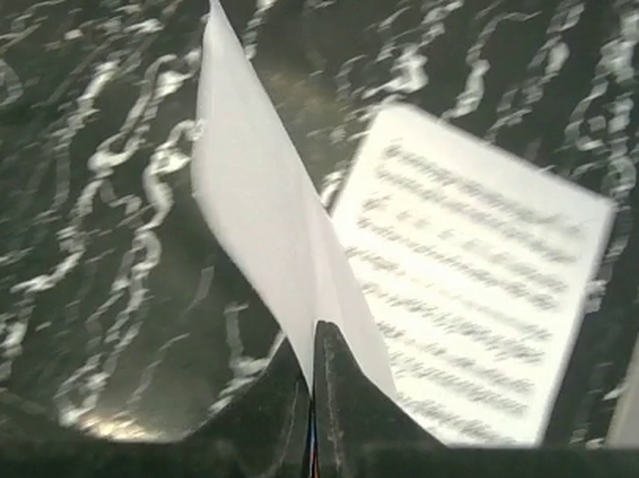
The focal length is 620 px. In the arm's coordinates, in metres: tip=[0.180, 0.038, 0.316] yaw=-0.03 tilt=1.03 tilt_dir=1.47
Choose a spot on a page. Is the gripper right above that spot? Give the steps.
Page: at (472, 249)
Spot straight below the gripper: (268, 350)
Gap right in the picture ≈ 0.158 m
Gap up in the picture ≈ 0.079 m
Picture right, in the arm's axes = (cos(yaw), sin(yaw)) = (cos(-0.03), sin(-0.03)) = (1.000, -0.030)
Picture up, in the arm's axes = (-sin(yaw), cos(yaw)) = (0.030, 1.000)
Move = gap right · picture right + gap up · picture up = 0.158 · (1.000, -0.030) + 0.079 · (0.030, 1.000) = (0.160, 0.074) m
Target = tip + move = (0.180, 0.038) + (0.160, 0.074) = (0.340, 0.112) m
Distance to move = √(0.160² + 0.074²) = 0.176 m
Lined up (within 0.02 m)? 0.176 ≥ 0.02, so no
